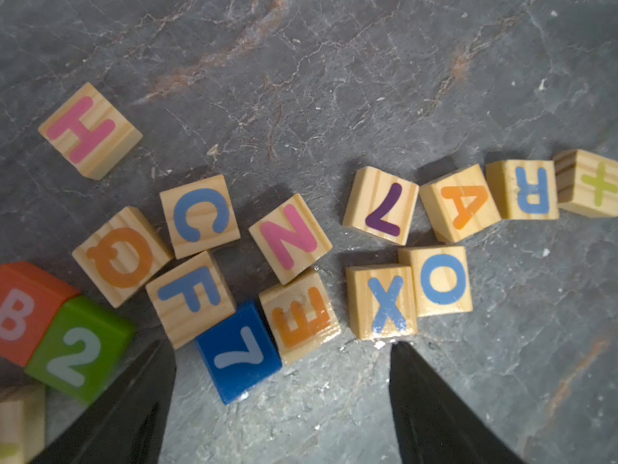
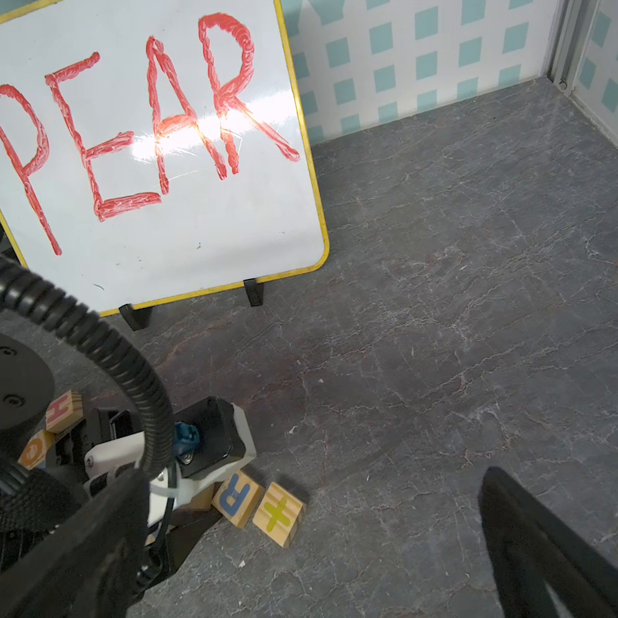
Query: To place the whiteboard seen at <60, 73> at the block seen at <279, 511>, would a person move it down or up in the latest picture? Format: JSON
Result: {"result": "down"}
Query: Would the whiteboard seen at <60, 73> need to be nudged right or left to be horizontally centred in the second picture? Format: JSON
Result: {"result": "right"}
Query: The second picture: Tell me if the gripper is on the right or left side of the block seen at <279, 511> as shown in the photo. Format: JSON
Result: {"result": "right"}
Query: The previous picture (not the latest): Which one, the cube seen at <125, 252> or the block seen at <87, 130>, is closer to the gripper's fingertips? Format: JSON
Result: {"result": "cube"}
